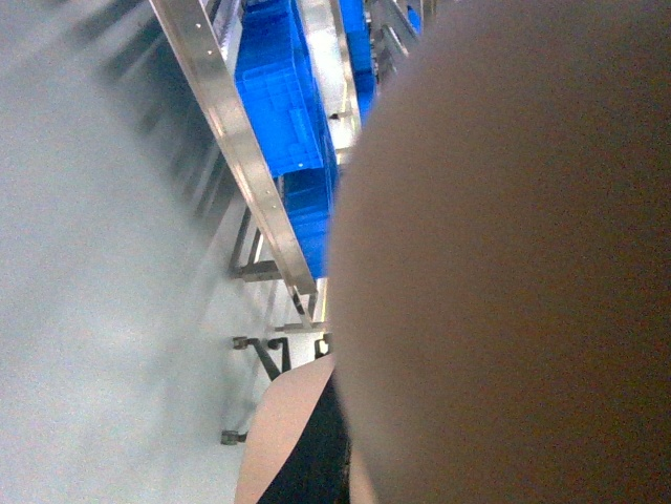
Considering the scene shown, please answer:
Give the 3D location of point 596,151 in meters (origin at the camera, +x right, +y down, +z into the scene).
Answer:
(0.025, -0.011, 0.043)

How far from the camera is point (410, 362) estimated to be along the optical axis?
2.11 inches

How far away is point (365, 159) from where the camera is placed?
0.199 ft

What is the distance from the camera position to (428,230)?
0.052 metres

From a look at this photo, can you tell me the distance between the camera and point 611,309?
0.041 m

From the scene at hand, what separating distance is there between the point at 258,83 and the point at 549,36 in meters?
1.150

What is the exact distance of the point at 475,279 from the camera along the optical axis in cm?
4.8

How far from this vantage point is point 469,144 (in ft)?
0.162

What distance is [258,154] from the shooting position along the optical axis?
1.169 metres

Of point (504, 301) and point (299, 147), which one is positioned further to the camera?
point (299, 147)

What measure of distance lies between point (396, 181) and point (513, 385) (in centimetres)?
2.8

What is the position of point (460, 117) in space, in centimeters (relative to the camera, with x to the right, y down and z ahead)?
(1.4, -1.7, 5.1)

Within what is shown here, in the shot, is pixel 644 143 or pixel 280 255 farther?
pixel 280 255

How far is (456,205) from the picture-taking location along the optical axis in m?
0.049

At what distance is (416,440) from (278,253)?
142.2 cm

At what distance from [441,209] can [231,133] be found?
1.154 m

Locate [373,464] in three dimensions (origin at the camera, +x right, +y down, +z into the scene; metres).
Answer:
(0.004, 0.029, 0.061)

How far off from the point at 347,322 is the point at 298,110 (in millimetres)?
1161

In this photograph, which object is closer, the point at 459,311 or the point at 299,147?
the point at 459,311

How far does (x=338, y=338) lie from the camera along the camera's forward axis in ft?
0.211
